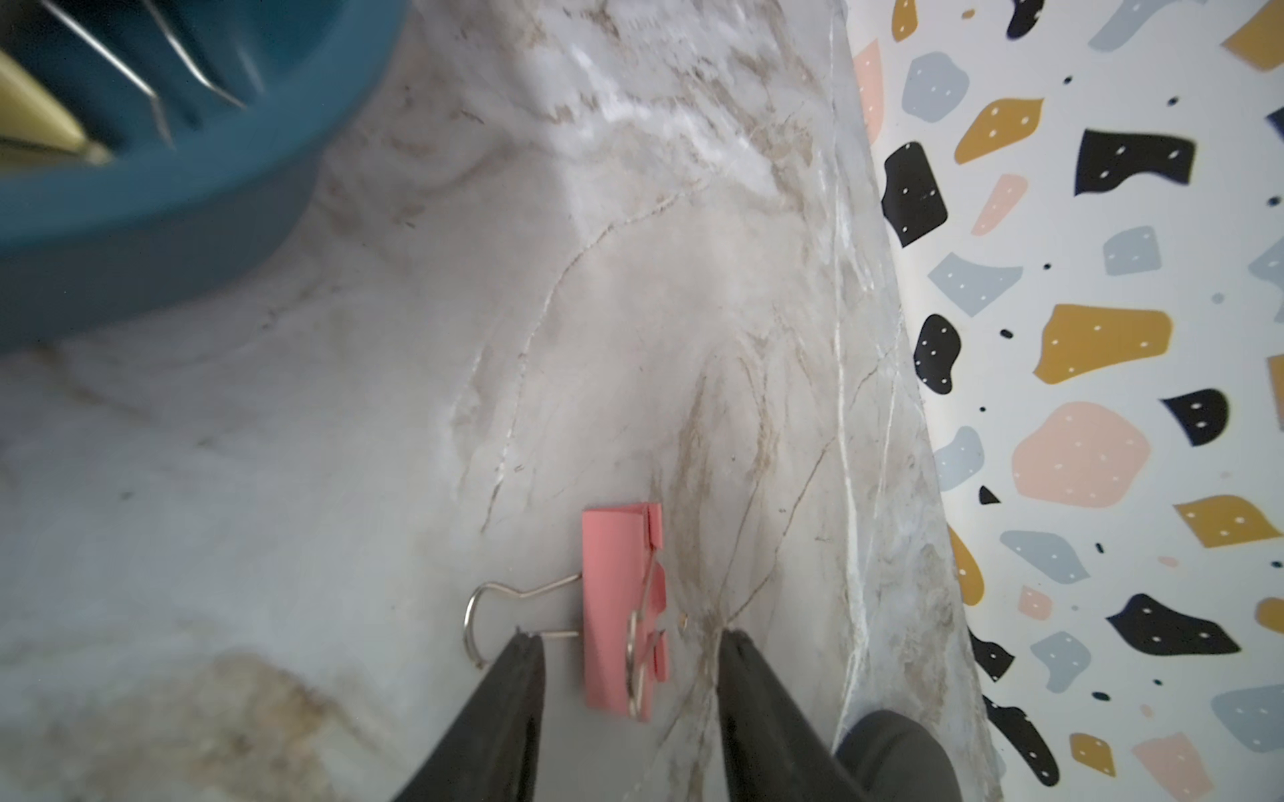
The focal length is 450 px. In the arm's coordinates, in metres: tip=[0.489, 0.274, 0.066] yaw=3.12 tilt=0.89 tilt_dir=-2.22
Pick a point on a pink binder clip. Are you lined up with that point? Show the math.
Pink binder clip: at (626, 594)
Going straight down, the gripper lands at: (552, 615)
Error right in the image ≈ 0.014 m
Error up in the image ≈ 0.006 m
Image right, in the arm's axes = (cos(yaw), sin(yaw)) = (cos(3.12), sin(3.12)) = (-1.000, 0.022)
Image up, in the arm's axes = (-sin(yaw), cos(yaw)) = (-0.022, -1.000)
Move = error right × image right + error up × image up = 0.014 × (-1.000, 0.022) + 0.006 × (-0.022, -1.000) = (-0.014, -0.006) m
Target = tip + move = (0.489, 0.274) + (-0.014, -0.006) = (0.475, 0.268) m
Length of the move = √((-0.014)² + (-0.006)²) = 0.015 m
Lined up (within 0.02 m)? 0.015 < 0.02, so yes
